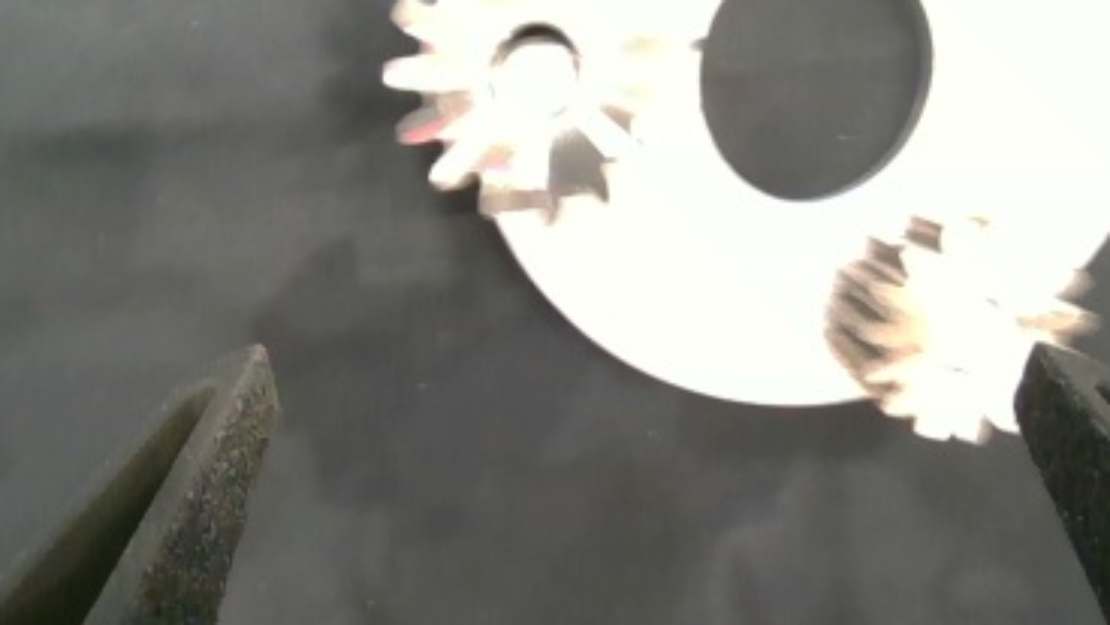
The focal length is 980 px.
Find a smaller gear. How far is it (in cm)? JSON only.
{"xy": [948, 303], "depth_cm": 19.2}
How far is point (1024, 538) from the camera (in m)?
0.236
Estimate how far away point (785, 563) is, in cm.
23.9
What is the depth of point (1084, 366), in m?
0.115
